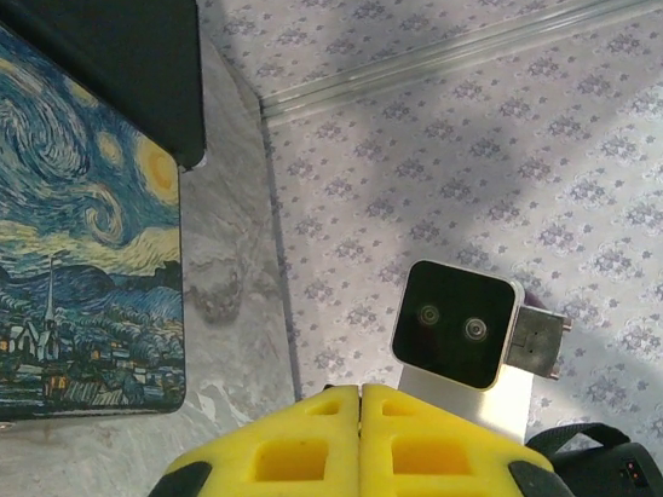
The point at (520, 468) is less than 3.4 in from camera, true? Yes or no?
Yes

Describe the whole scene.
A yellow gripper reaches in from the bottom over a surface with a pale floral pattern. On the left, an item printed with a swirling night sky over a village rests on a grey marbled surface, next to a dark object. On the right is a device with a glossy black face and two lenses, with another black object in the lower corner.

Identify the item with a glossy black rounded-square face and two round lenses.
It looks like a camera or sensor device with two lenses set in a silver-edged housing.

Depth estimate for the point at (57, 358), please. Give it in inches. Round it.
From the viewpoint of this photo, the point at (57, 358) is 8 in away.

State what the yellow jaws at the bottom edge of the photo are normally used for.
Gripping and picking up objects

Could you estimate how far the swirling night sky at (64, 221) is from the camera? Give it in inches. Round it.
The depth of the swirling night sky at (64, 221) is 9 in.

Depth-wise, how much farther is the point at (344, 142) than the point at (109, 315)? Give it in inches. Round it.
Along the viewing axis, the point at (344, 142) lies beyond the point at (109, 315) by 24 in.

